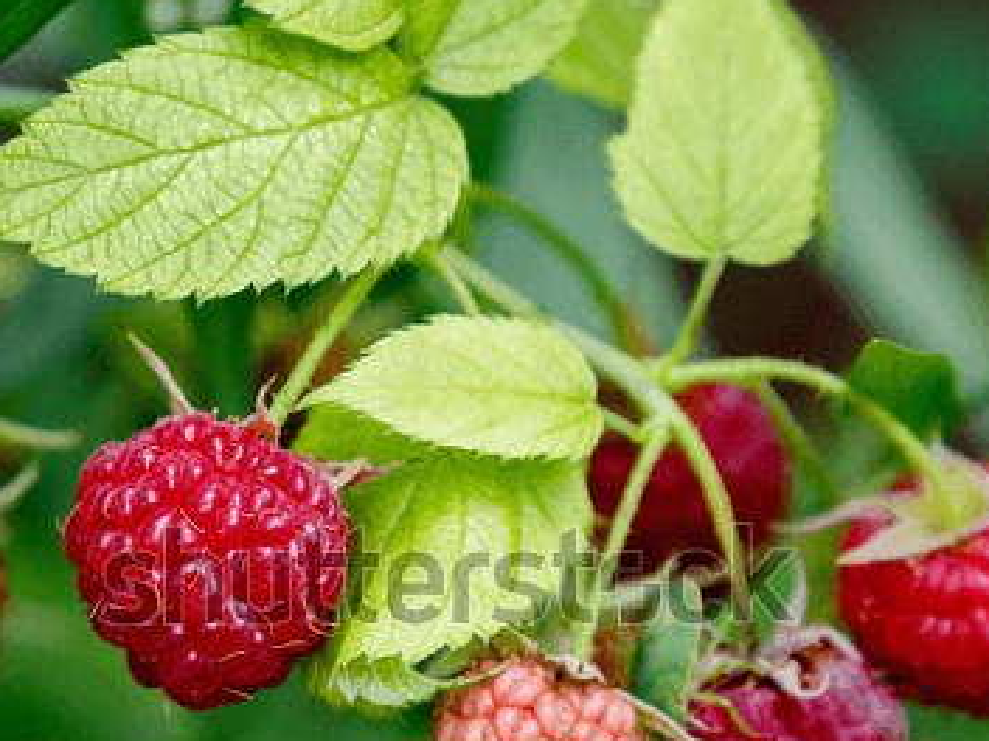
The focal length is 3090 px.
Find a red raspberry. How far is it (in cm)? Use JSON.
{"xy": [209, 557], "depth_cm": 19.9}
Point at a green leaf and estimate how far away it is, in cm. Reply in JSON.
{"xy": [220, 169], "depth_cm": 20.5}
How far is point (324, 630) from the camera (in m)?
0.20
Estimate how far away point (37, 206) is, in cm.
20.1
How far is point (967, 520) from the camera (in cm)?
22.5
